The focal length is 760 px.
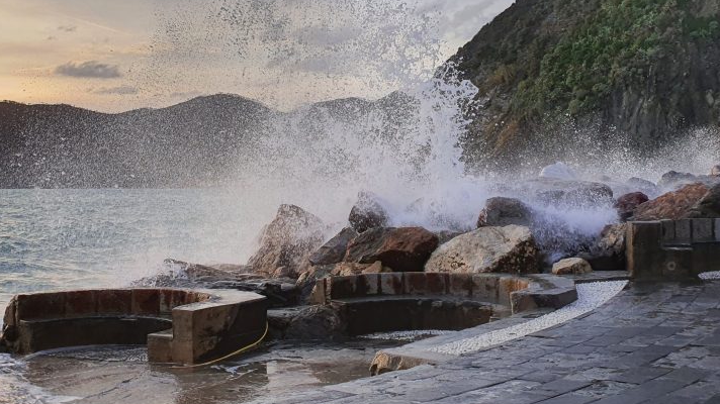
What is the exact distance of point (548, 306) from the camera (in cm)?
776

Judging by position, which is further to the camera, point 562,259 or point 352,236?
point 352,236

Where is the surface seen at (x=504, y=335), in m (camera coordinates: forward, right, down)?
(6.44, 1.21, 1.12)

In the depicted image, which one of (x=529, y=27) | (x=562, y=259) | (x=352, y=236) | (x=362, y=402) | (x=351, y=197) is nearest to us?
(x=362, y=402)

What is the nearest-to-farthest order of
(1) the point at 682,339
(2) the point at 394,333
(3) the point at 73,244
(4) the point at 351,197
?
(1) the point at 682,339, (2) the point at 394,333, (4) the point at 351,197, (3) the point at 73,244

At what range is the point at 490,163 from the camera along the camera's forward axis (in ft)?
181

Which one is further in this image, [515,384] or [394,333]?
[394,333]

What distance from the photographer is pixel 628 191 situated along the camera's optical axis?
1724cm

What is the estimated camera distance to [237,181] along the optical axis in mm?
32366

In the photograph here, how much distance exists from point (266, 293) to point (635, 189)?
10636 millimetres

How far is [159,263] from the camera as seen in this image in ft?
59.3

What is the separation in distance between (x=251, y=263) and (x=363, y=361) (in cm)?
863

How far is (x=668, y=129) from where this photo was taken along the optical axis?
42.9 m

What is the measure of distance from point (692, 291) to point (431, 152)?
29.9 feet

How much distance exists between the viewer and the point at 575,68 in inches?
2066

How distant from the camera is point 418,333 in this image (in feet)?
31.4

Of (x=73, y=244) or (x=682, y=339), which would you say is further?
(x=73, y=244)

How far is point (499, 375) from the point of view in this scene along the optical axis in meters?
4.95

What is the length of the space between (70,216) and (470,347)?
6895 centimetres

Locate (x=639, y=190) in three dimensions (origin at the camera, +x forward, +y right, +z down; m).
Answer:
(17.74, 6.46, -0.27)

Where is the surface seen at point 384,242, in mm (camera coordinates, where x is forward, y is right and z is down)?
(11588, 375, 620)

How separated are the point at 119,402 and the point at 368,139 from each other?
42.0ft

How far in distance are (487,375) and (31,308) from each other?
6.49m
